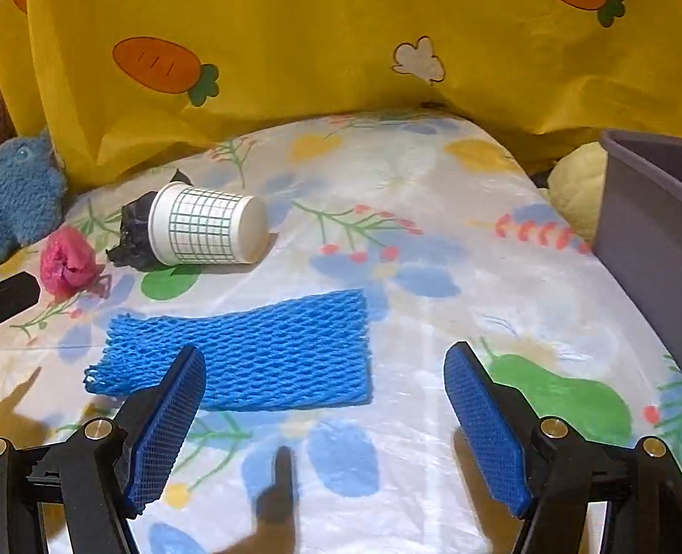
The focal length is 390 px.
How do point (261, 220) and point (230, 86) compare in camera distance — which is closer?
point (261, 220)

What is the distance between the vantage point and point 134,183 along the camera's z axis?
0.47 metres

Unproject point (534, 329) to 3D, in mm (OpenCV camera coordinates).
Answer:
(108, 30, 196)

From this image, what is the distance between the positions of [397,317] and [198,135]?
43.6cm

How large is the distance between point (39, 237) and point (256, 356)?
16.90 inches

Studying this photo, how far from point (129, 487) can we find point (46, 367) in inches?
10.05

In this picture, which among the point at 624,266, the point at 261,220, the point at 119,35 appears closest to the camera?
the point at 624,266

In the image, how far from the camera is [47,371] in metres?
0.23

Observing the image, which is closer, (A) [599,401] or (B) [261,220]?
(A) [599,401]

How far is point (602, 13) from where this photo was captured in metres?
0.33

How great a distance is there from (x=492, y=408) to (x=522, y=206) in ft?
0.79

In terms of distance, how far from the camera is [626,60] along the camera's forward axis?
358 millimetres

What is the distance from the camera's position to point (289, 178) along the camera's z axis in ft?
1.28

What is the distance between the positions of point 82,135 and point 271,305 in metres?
0.39

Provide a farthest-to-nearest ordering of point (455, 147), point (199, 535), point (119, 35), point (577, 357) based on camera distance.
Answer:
point (119, 35) → point (455, 147) → point (577, 357) → point (199, 535)

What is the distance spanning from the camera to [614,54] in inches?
14.15

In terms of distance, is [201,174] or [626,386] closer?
[626,386]

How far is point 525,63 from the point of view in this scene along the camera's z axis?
39.7 cm

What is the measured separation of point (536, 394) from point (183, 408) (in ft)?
0.52

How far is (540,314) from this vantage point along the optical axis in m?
0.20

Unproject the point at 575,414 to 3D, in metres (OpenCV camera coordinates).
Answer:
(0.112, 0.067, 0.151)

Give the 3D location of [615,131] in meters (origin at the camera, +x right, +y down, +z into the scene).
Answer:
(0.199, -0.100, 0.211)

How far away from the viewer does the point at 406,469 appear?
15.3 cm
